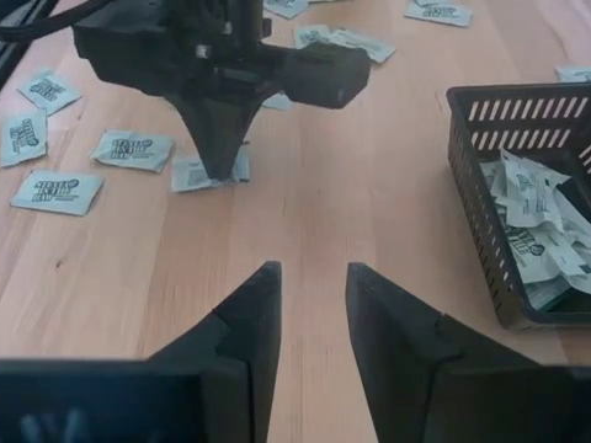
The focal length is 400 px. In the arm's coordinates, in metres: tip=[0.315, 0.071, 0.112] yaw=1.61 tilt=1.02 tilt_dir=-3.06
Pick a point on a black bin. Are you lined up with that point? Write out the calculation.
Black bin: pixel (581, 127)
Going straight down, the gripper lands at: (313, 402)
Gap right in the picture ~ 0.193 m
Gap up in the picture ~ 0.164 m
Picture right, in the arm's axes = (cos(yaw), sin(yaw)) = (cos(1.61), sin(1.61)) = (-0.039, 0.999)
Picture up, in the arm's axes = (-sin(yaw), cos(yaw)) = (-0.999, -0.039)
Move = gap right * picture right + gap up * picture up = 0.193 * (-0.039, 0.999) + 0.164 * (-0.999, -0.039) = (-0.171, 0.186) m
Goal = tip + move = (0.315, 0.071) + (-0.171, 0.186) = (0.144, 0.257) m
Distance to move = sqrt((-0.171)**2 + 0.186**2) = 0.253 m
Lined up (within 0.02 m)? 0.253 >= 0.02, so no
